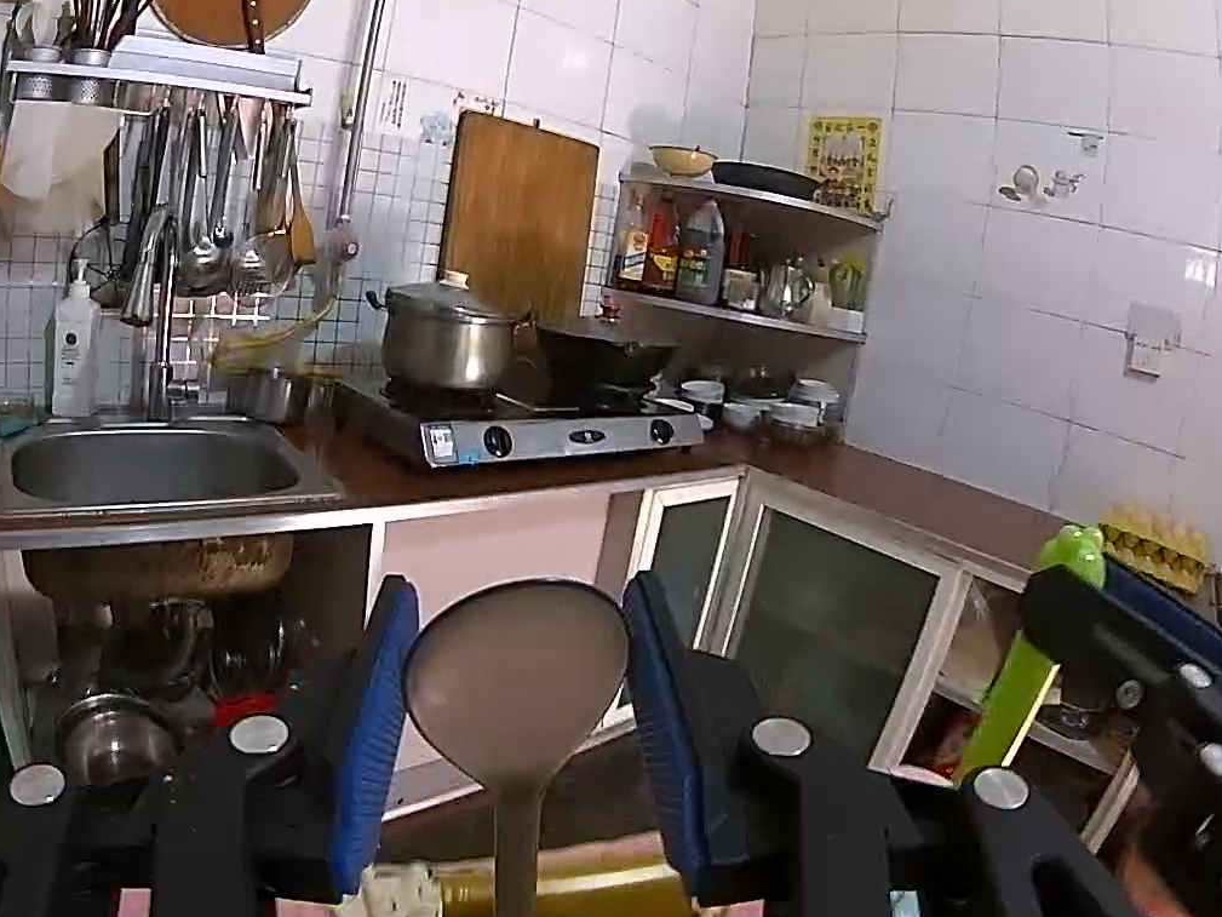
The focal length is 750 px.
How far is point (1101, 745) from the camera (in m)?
0.987
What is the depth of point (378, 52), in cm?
144.8
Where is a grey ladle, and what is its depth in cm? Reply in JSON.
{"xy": [520, 666], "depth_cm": 10.8}
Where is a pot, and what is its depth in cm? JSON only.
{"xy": [446, 338], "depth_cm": 128.4}
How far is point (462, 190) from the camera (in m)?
1.650
